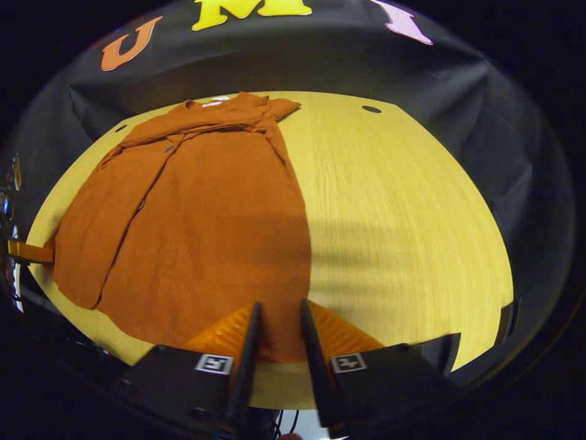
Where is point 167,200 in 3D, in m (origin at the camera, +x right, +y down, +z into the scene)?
(-0.159, -0.030, 0.211)

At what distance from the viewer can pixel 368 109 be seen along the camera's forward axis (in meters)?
0.440

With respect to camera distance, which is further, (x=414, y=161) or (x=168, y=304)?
(x=414, y=161)

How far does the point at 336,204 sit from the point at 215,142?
0.231m

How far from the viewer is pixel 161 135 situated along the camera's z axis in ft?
0.992

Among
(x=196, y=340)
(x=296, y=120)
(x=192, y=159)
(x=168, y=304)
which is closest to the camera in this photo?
(x=196, y=340)

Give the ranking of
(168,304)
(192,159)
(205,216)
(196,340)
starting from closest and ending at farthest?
(196,340) < (168,304) < (205,216) < (192,159)

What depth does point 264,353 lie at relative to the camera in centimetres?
11.9

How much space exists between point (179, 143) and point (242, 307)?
33.5 cm

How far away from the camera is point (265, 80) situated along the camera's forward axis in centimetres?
48.8

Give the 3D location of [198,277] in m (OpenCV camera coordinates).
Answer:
(-0.086, 0.060, 0.156)

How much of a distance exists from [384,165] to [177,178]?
30.6 cm

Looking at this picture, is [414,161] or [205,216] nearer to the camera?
[205,216]

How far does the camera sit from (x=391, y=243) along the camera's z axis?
188mm

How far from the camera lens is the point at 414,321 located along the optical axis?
0.136 metres

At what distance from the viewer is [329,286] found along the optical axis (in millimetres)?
161

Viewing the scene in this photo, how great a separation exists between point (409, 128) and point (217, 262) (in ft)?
1.729

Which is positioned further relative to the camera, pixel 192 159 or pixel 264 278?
pixel 192 159

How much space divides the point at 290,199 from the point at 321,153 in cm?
11.7

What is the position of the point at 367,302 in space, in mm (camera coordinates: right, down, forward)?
(68, 82, 151)

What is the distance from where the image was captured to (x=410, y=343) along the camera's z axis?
0.399 ft

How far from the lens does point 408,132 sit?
36.3 centimetres

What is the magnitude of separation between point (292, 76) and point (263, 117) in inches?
13.22
